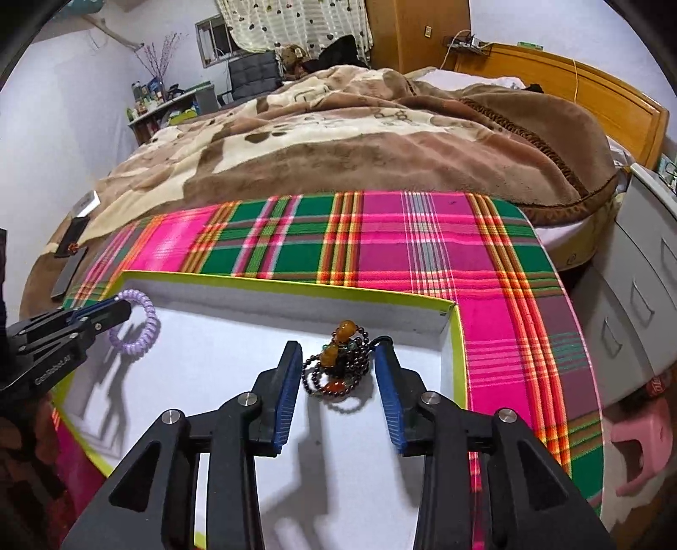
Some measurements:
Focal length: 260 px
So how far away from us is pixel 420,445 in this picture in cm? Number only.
6.5

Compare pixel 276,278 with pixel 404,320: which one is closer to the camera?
pixel 404,320

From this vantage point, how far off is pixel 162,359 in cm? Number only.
16.0

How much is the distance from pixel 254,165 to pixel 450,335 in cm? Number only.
51.2

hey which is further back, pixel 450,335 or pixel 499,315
pixel 499,315

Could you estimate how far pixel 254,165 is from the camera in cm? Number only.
49.1

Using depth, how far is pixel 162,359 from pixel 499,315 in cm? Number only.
24.8

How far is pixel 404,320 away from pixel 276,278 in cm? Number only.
10.5

